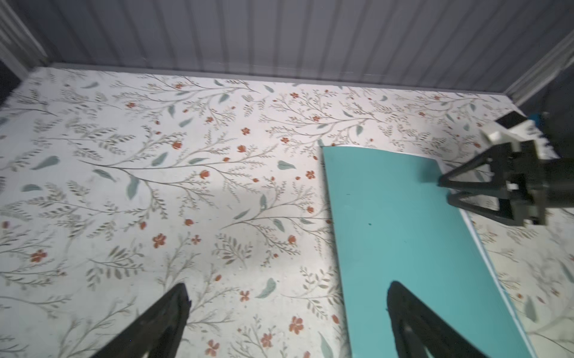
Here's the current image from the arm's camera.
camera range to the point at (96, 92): 37.2 cm.
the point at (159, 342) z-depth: 7.7 cm.
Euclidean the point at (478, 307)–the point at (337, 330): 20.2 cm.
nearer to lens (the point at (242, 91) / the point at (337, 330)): The point at (337, 330).
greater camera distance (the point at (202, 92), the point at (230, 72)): The point at (230, 72).
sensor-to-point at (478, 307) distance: 26.9 cm.
